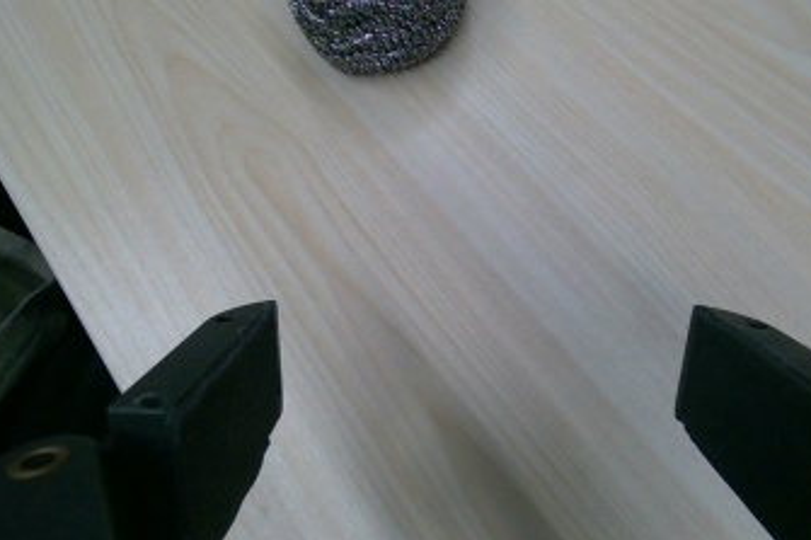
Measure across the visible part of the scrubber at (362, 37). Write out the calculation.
True size: about 4.6 cm
Opposite edges: (306, 37), (451, 37)
Size in pixels = 451 - 306 = 145 px
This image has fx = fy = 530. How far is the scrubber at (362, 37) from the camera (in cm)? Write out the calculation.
Distance from the camera = focal length * true size / size in pixels = 530 * 4.6 / 145 = 16.8 cm
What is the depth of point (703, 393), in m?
0.085
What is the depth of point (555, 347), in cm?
14.4
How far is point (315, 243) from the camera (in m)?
0.158
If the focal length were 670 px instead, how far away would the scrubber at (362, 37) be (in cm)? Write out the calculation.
Distance from the camera = focal length * true size / size in pixels = 670 * 4.6 / 145 = 21.3 cm
